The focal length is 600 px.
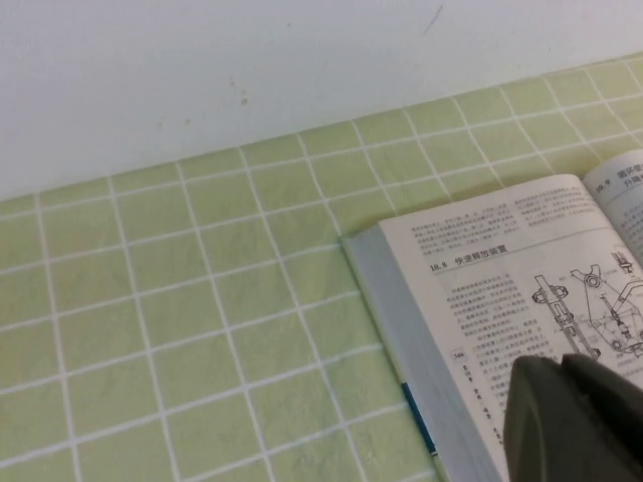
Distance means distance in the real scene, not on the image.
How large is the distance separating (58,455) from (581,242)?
379 millimetres

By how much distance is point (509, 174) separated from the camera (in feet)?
1.678

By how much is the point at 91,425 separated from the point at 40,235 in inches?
5.70

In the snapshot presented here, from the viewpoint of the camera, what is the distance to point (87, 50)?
1.116 feet

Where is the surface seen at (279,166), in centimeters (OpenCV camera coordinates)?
(-3.1, -6.7, 48.7)

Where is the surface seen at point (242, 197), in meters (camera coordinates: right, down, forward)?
(-0.058, -0.040, 0.464)

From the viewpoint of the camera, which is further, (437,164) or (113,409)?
(437,164)

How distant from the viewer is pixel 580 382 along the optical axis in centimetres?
9.8

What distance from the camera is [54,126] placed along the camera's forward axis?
375 millimetres

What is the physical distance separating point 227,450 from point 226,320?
3.34 inches

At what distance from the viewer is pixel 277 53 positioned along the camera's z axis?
39.8 centimetres

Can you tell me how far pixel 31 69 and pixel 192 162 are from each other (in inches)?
6.06

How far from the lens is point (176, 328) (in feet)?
1.287

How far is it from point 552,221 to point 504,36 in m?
0.150

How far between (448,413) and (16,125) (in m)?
0.310

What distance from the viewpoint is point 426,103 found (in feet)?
1.810

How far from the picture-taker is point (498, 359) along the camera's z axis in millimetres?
392

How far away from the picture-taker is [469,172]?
50.8 centimetres

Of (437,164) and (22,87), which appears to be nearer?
(22,87)

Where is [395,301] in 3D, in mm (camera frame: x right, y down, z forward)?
(52, 36, 410)
